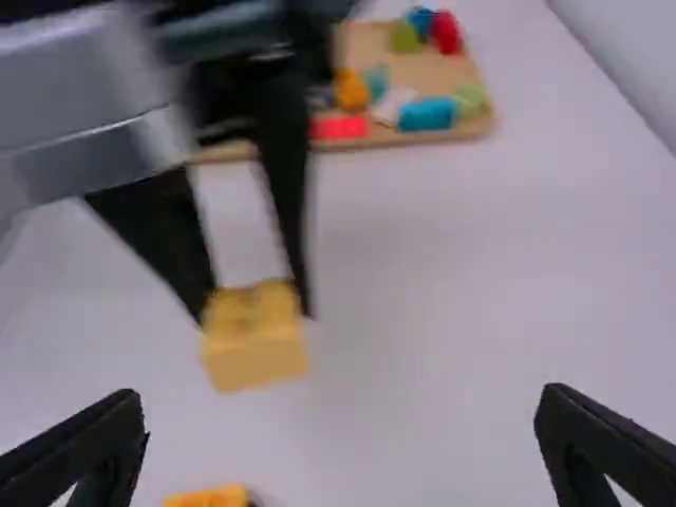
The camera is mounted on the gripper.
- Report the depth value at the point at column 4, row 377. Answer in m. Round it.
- ~0.33 metres.
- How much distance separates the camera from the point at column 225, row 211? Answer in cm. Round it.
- ~42 centimetres.
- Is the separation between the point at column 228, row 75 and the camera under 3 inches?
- No.
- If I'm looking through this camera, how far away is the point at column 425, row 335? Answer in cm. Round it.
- ~32 centimetres.
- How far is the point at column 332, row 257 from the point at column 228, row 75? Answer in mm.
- ~257 millimetres.
